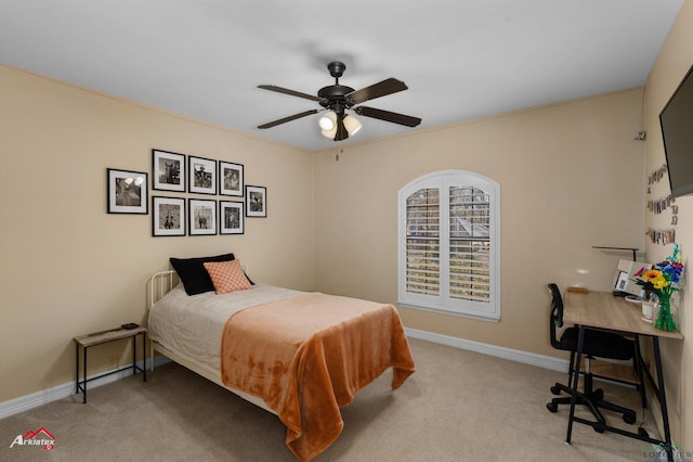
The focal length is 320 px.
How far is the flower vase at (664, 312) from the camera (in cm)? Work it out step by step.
Opposite edges: (662, 294), (669, 332)
Actual size: about 23.2 cm
Size in the image = sqrt((669 - 662)^2 + (332 - 294)^2) = 39 px
Depth = focal length * actual size / size in the image = 320 * 23.2 / 39 = 190.4 cm
